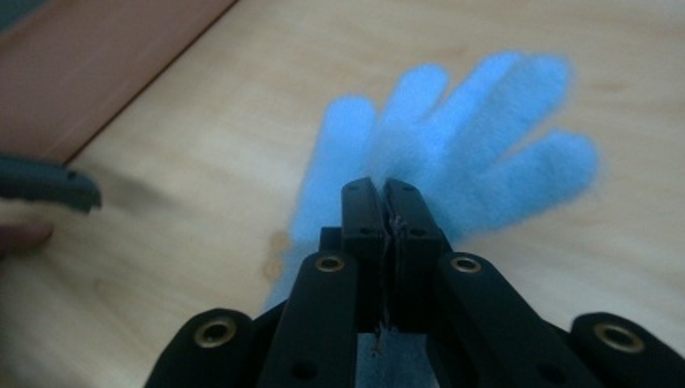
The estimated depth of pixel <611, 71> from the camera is 20.3 cm.
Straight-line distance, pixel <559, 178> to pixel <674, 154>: 5.8 cm.
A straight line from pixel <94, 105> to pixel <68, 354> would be 14.3 cm long.
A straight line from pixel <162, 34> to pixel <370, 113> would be 15.3 cm long.
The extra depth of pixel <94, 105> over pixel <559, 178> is 4.3 cm.
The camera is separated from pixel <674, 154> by 17.3 cm.
